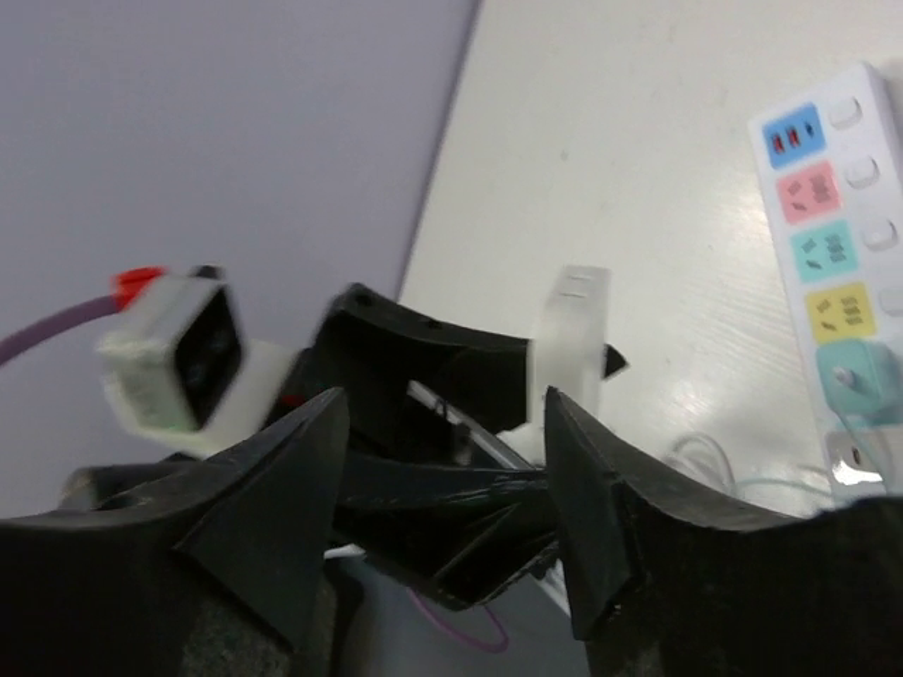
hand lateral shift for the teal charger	22 cm right.
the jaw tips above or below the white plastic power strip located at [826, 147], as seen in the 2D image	Below.
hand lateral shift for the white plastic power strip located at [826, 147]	24 cm right.
